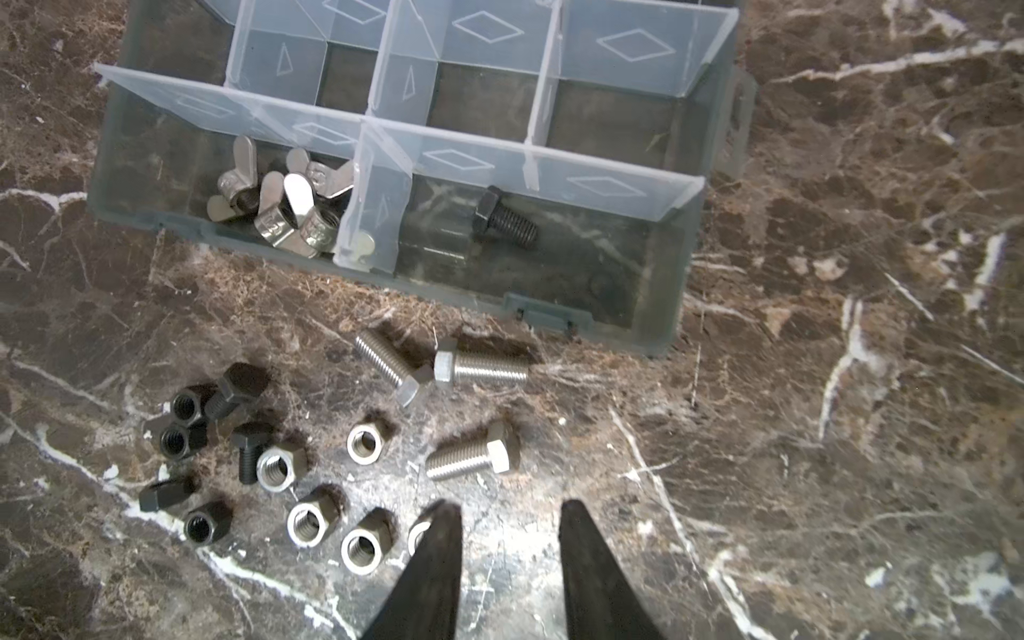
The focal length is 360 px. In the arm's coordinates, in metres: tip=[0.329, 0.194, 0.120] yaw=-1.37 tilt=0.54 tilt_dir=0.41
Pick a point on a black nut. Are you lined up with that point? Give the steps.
Black nut: pixel (165, 494)
Going straight down, the gripper lands at: (536, 428)
Error right in the picture ≈ -0.217 m
Error up in the picture ≈ -0.040 m
Picture right, in the arm's axes = (cos(yaw), sin(yaw)) = (cos(-1.37), sin(-1.37)) = (0.199, -0.980)
Picture up, in the arm's axes = (-sin(yaw), cos(yaw)) = (0.980, 0.199)
Move = error right × picture right + error up × picture up = -0.217 × (0.199, -0.980) + (-0.040) × (0.980, 0.199) = (-0.082, 0.205) m
Goal = tip + move = (0.329, 0.194) + (-0.082, 0.205) = (0.247, 0.399) m
Length of the move = √((-0.082)² + 0.205²) = 0.221 m
Lined up (within 0.02 m)? 0.221 ≥ 0.02, so no
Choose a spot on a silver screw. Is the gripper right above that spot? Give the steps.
Silver screw: pixel (456, 365)
Going straight down, the gripper lands at: (536, 428)
Error right in the picture ≈ -0.041 m
Error up in the picture ≈ 0.034 m
Picture right, in the arm's axes = (cos(yaw), sin(yaw)) = (cos(-1.37), sin(-1.37)) = (0.199, -0.980)
Picture up, in the arm's axes = (-sin(yaw), cos(yaw)) = (0.980, 0.199)
Move = error right × picture right + error up × picture up = -0.041 × (0.199, -0.980) + 0.034 × (0.980, 0.199) = (0.025, 0.047) m
Goal = tip + move = (0.329, 0.194) + (0.025, 0.047) = (0.354, 0.241) m
Length of the move = √(0.025² + 0.047²) = 0.053 m
Lined up (within 0.02 m)? 0.053 ≥ 0.02, so no
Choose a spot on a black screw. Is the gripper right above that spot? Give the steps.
Black screw: pixel (492, 214)
Going straight down, the gripper lands at: (536, 428)
Error right in the picture ≈ -0.022 m
Error up in the picture ≈ 0.107 m
Picture right, in the arm's axes = (cos(yaw), sin(yaw)) = (cos(-1.37), sin(-1.37)) = (0.199, -0.980)
Picture up, in the arm's axes = (-sin(yaw), cos(yaw)) = (0.980, 0.199)
Move = error right × picture right + error up × picture up = -0.022 × (0.199, -0.980) + 0.107 × (0.980, 0.199) = (0.100, 0.043) m
Goal = tip + move = (0.329, 0.194) + (0.100, 0.043) = (0.429, 0.237) m
Length of the move = √(0.100² + 0.043²) = 0.109 m
Lined up (within 0.02 m)? 0.109 ≥ 0.02, so no
